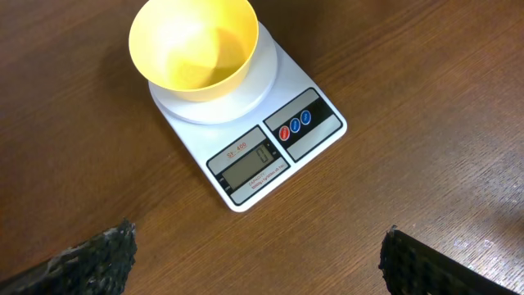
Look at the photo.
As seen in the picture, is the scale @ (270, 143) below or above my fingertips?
Above.
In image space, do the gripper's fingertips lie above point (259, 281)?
Yes.
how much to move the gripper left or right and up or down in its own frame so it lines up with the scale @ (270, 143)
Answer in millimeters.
Right: 9 mm / down: 46 mm.
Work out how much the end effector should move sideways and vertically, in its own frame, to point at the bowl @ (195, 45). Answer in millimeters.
Left: 73 mm / up: 45 mm.
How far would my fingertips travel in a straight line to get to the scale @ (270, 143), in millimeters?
Roughly 186 mm.
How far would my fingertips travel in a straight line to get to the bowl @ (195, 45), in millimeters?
Roughly 252 mm.
